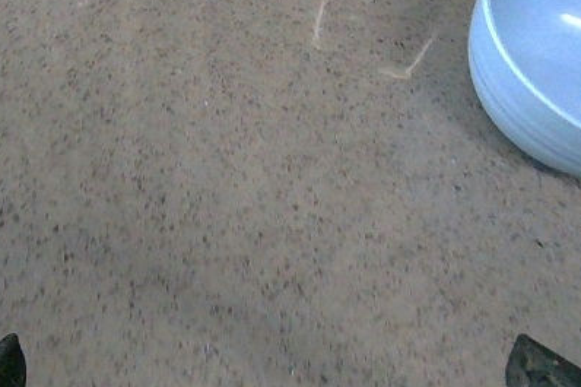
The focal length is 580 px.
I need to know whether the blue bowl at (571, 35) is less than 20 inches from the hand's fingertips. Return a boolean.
True
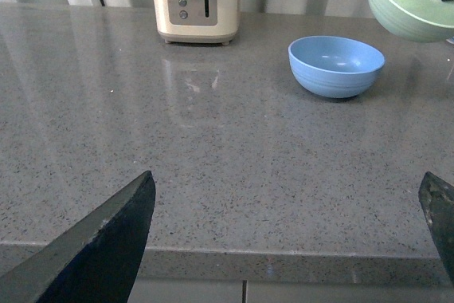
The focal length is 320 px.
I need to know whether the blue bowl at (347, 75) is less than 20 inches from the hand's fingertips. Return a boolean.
True
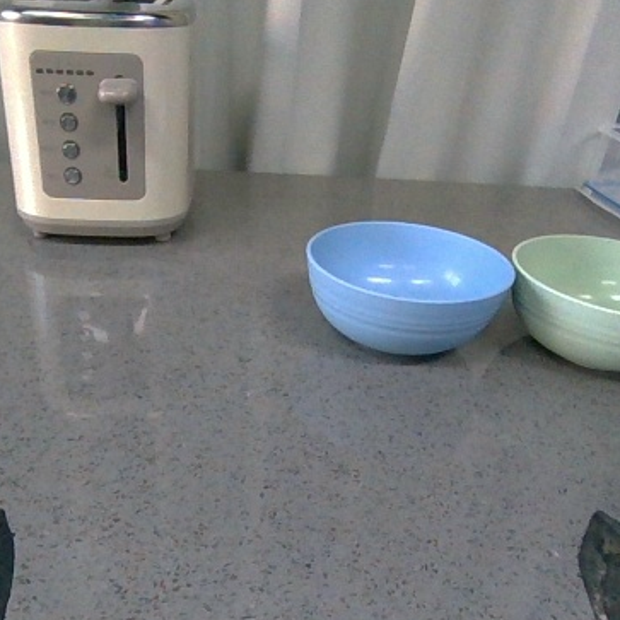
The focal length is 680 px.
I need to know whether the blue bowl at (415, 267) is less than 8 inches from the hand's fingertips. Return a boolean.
False
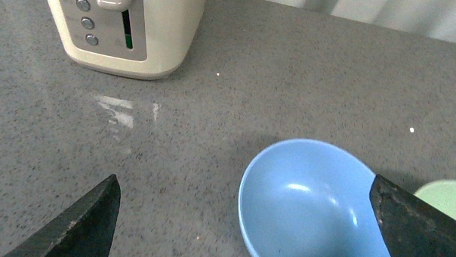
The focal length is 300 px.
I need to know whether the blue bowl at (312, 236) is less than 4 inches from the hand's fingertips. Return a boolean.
False
